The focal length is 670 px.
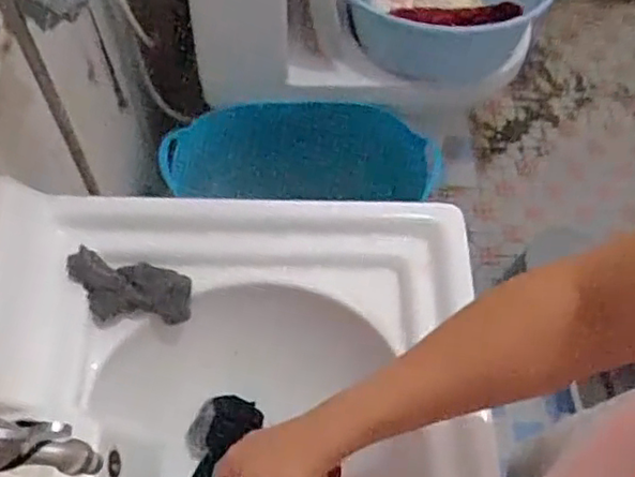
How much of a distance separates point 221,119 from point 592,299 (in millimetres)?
1070

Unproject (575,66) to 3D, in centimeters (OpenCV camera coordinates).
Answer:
(75.7, -49.3, 199.9)

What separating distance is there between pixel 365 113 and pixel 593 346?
1.057 meters

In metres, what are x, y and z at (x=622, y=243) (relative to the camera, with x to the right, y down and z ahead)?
(0.179, 0.004, 0.391)

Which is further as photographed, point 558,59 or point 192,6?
point 558,59

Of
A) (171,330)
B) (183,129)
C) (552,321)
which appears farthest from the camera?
(183,129)

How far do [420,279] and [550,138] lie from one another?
1285 mm

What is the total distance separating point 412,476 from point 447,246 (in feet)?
0.787

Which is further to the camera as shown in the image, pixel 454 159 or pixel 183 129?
pixel 454 159

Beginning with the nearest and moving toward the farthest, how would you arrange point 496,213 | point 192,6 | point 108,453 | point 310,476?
point 310,476
point 108,453
point 192,6
point 496,213

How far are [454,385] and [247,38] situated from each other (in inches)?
37.48

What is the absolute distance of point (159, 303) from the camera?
2.116 feet

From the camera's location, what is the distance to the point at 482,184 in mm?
1719

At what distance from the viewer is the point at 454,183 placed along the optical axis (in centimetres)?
168.0

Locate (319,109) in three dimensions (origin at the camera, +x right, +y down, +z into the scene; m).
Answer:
(0.007, -0.256, 1.397)

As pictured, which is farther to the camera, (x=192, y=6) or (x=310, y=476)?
(x=192, y=6)

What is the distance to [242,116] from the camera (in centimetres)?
137.6

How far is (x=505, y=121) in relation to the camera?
180.9 cm

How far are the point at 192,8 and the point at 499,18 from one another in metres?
0.528

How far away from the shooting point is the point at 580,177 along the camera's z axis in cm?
176.7

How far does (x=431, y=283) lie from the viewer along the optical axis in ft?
2.242

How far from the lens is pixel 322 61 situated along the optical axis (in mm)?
1299

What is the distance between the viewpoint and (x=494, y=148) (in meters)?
1.777
